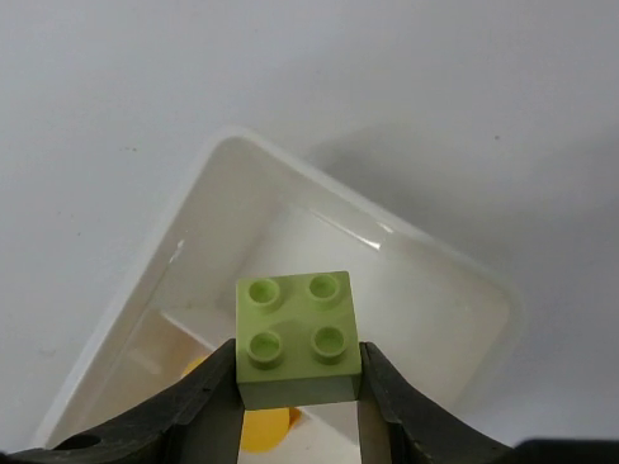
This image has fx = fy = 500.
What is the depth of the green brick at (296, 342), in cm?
13.8
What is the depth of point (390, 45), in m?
0.275
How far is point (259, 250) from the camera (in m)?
0.284
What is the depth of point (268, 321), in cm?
13.5
